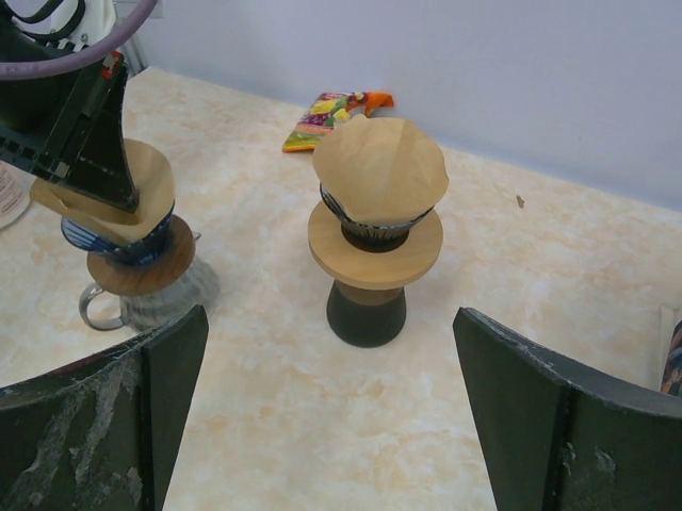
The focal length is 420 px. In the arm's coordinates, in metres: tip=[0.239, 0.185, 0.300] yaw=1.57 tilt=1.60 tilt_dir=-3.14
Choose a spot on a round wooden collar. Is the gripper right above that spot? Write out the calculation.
Round wooden collar: pixel (354, 266)
Going straight down, the gripper lands at: (336, 498)
Offset right in the image ≈ 0.016 m
Offset up in the image ≈ 0.141 m
Image right, in the arm's axes = (cos(yaw), sin(yaw)) = (cos(1.57), sin(1.57)) = (0.001, 1.000)
Image up, in the arm's axes = (-sin(yaw), cos(yaw)) = (-1.000, 0.001)
Move = offset right × image right + offset up × image up = 0.016 × (0.001, 1.000) + 0.141 × (-1.000, 0.001) = (-0.141, 0.016) m
Goal = tip + move = (0.239, 0.185) + (-0.141, 0.016) = (0.098, 0.201) m
Length of the move = √((-0.141)² + 0.016²) = 0.142 m
Lined up (within 0.02 m)? 0.142 ≥ 0.02, so no
